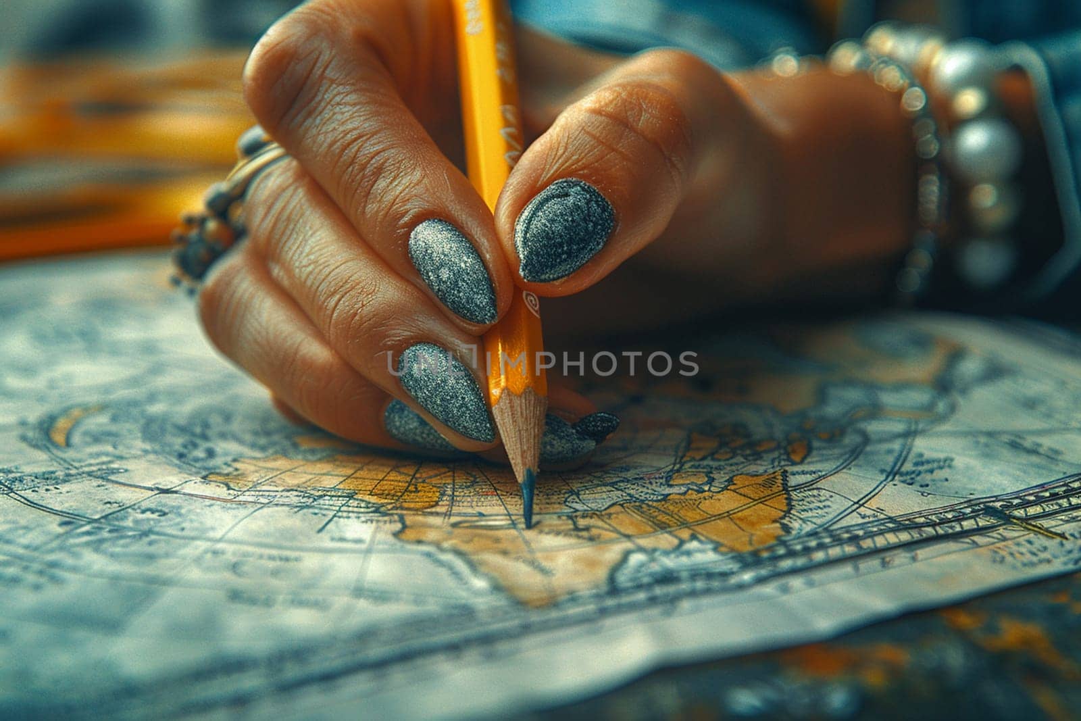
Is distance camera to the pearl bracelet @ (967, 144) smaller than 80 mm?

No.

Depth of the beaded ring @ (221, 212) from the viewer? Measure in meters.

About 0.155 m.

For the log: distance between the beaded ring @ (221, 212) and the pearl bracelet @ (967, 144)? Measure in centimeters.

About 10.8 cm.

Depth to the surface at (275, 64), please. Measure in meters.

About 0.135 m.

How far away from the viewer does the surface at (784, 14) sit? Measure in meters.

About 0.230 m.

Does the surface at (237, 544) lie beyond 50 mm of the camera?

Yes.

